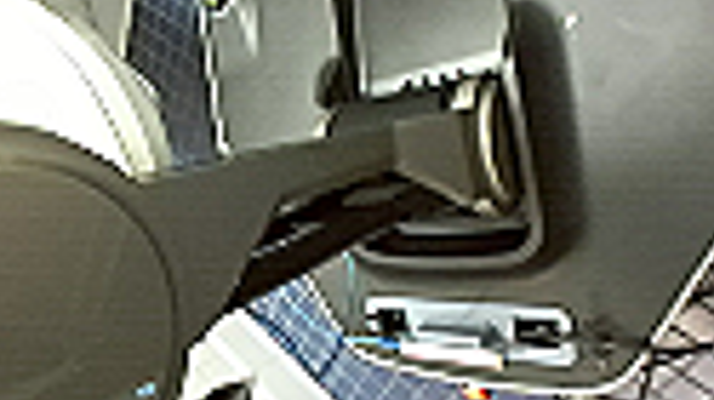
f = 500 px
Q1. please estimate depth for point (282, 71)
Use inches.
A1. 23.5 in

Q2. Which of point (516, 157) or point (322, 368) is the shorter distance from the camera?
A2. point (516, 157)

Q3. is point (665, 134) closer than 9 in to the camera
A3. no

